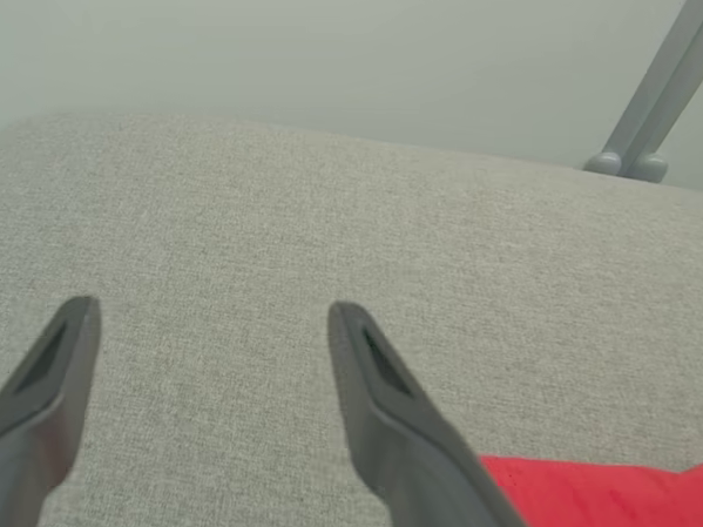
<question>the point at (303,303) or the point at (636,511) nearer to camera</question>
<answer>The point at (636,511) is closest.</answer>
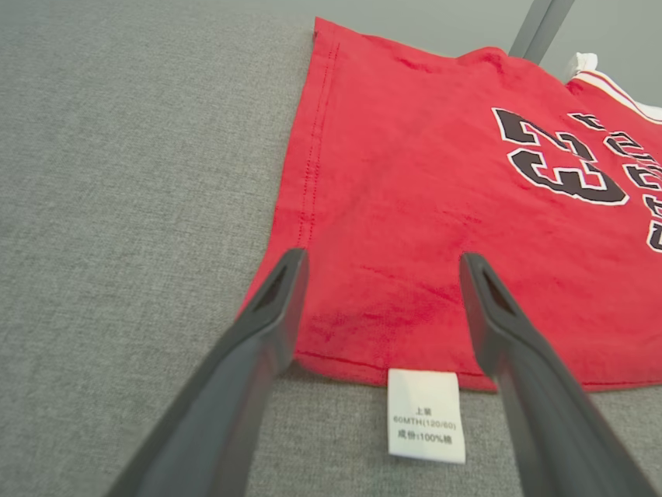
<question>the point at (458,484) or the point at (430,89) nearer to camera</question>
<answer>The point at (458,484) is closest.</answer>
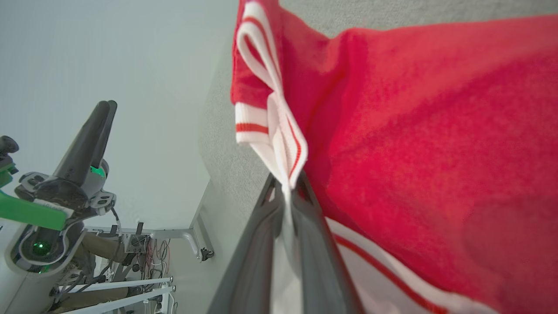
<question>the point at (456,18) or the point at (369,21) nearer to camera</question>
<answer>The point at (456,18) is closest.</answer>
